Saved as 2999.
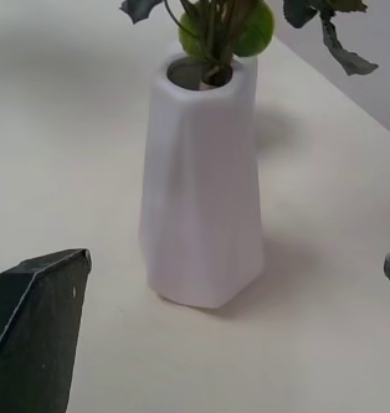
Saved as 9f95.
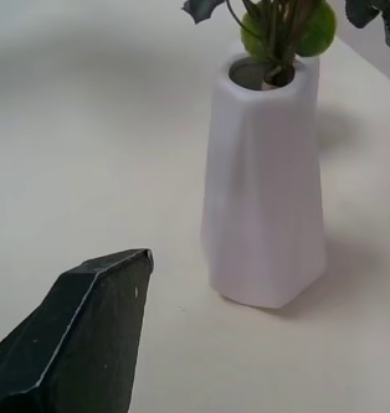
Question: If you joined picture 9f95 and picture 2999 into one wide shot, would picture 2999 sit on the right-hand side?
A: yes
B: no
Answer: A

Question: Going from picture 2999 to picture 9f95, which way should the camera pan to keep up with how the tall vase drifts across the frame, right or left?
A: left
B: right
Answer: B

